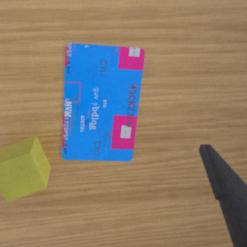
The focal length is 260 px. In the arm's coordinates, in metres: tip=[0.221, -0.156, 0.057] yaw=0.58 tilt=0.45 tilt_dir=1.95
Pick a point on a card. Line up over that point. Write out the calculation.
Card: pixel (101, 101)
Going straight down, the gripper lands at: (84, 104)
Gap right in the picture ~ 0.011 m
Gap up in the picture ~ 0.001 m
Picture right, in the arm's axes = (cos(yaw), sin(yaw)) = (cos(0.58), sin(0.58)) = (0.836, 0.548)
Picture up, in the arm's axes = (-sin(yaw), cos(yaw)) = (-0.548, 0.836)
Move = gap right * picture right + gap up * picture up = 0.011 * (0.836, 0.548) + 0.001 * (-0.548, 0.836) = (0.009, 0.007) m
New position = tip + move = (0.221, -0.156) + (0.009, 0.007) = (0.230, -0.149) m
Distance to move = sqrt(0.009**2 + 0.007**2) = 0.011 m
Lined up to begin with (within 0.02 m)? 0.011 < 0.02, so yes
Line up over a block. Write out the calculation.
Block: pixel (21, 168)
Going straight down, the gripper lands at: (84, 104)
Gap right in the picture ~ -0.043 m
Gap up in the picture ~ -0.033 m
Picture right, in the arm's axes = (cos(yaw), sin(yaw)) = (cos(0.58), sin(0.58)) = (0.836, 0.548)
Picture up, in the arm's axes = (-sin(yaw), cos(yaw)) = (-0.548, 0.836)
Move = gap right * picture right + gap up * picture up = -0.043 * (0.836, 0.548) + (-0.033) * (-0.548, 0.836) = (-0.018, -0.051) m
New position = tip + move = (0.221, -0.156) + (-0.018, -0.051) = (0.203, -0.207) m
Distance to move = sqrt((-0.018)**2 + (-0.051)**2) = 0.054 m
Lined up to begin with (within 0.02 m)? 0.054 >= 0.02, so no
